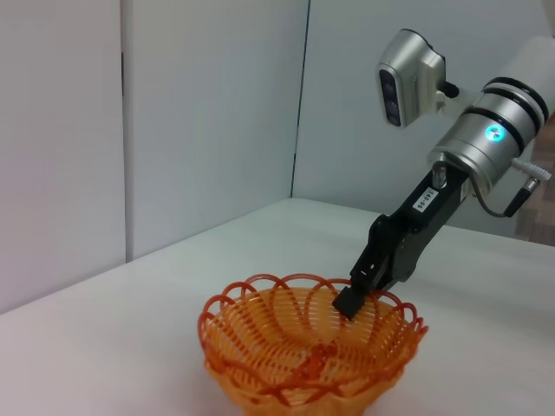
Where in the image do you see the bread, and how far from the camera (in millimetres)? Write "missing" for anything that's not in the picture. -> missing
basket visible? Write 1 for yes and 0 for no. -> 1
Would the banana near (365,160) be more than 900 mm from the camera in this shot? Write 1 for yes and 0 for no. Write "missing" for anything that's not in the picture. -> missing
